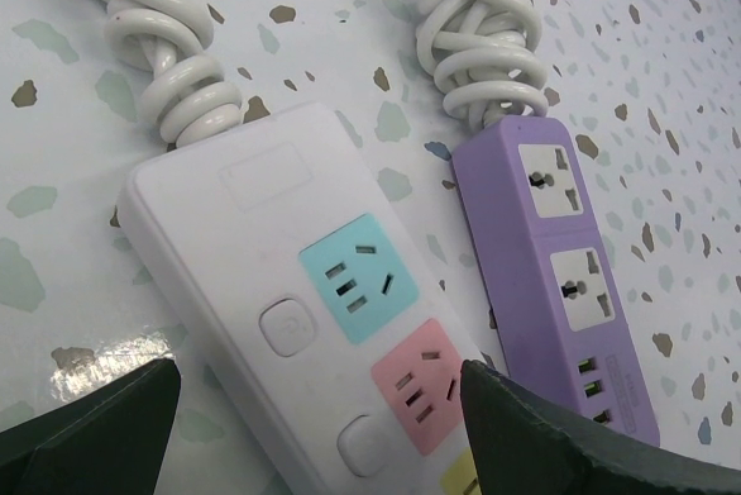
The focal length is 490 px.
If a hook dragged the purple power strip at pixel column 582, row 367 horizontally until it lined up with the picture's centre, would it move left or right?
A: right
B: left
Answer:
B
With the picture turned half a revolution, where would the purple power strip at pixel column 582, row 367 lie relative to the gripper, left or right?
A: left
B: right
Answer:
A
